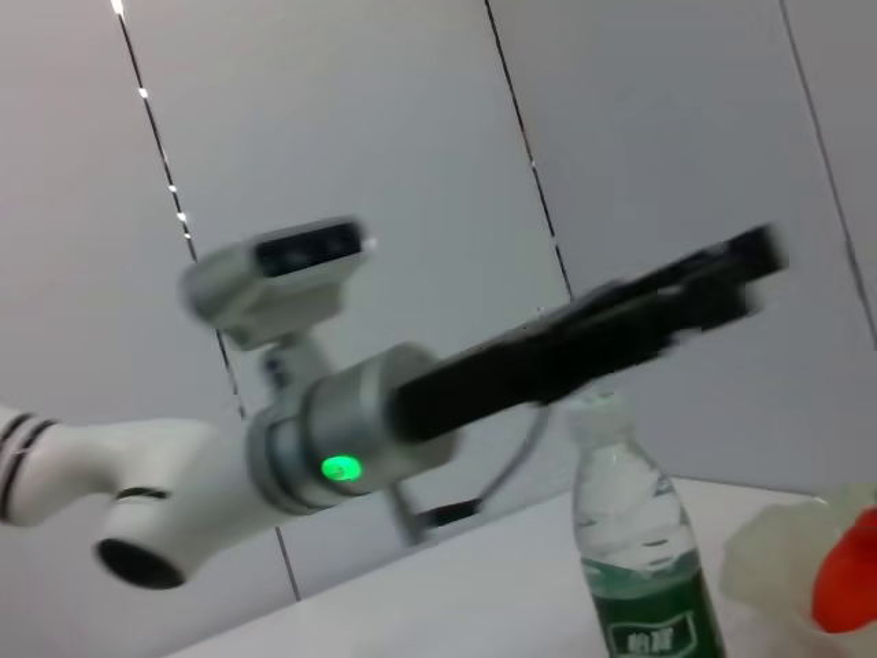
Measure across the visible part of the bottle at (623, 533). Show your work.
True size ~ 5.7 cm
Edges: (578, 546), (686, 517)
Size in the image = sqrt((686 - 578)**2 + (546 - 517)**2) = 112 px
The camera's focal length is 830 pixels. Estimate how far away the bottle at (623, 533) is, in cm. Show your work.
Distance from the camera = focal length * true size / size in the image = 830 * 5.7 / 112 = 42.2 cm
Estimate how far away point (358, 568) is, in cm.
89.6
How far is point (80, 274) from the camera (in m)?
0.837
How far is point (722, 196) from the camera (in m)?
0.724
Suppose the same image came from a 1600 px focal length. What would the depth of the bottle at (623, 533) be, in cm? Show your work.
Distance from the camera = focal length * true size / size in the image = 1600 * 5.7 / 112 = 81.4 cm
